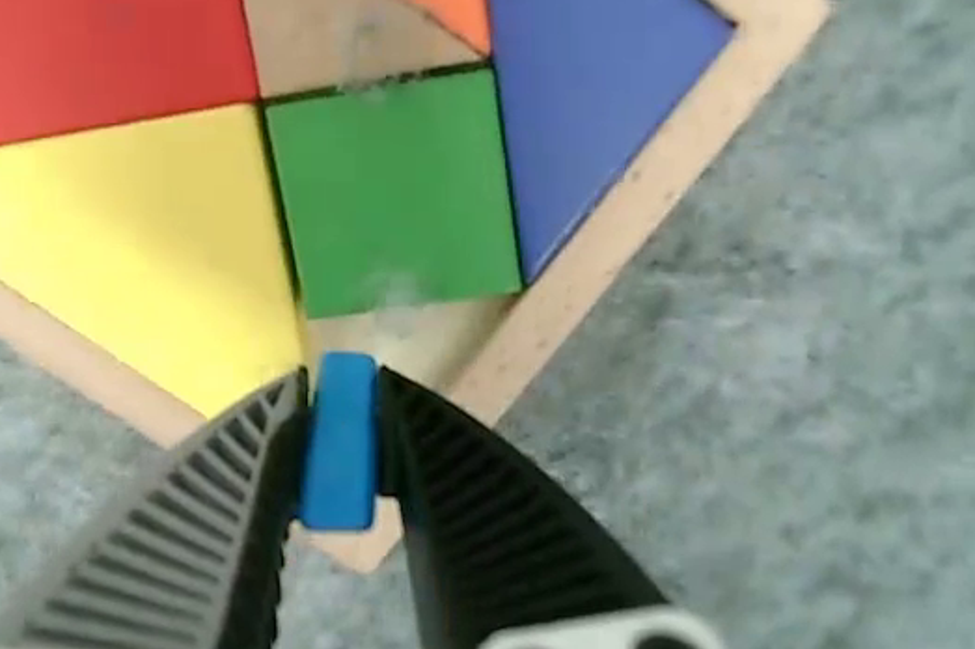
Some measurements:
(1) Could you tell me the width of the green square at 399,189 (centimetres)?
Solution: 3.6 centimetres.
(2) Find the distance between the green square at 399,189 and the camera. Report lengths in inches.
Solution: 5.3 inches.
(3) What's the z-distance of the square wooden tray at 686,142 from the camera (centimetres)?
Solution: 13.0 centimetres.
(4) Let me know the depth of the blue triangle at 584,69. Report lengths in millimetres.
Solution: 127 millimetres.
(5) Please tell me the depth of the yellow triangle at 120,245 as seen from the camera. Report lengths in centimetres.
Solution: 13.9 centimetres.
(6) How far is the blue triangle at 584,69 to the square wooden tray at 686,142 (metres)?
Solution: 0.020 metres.
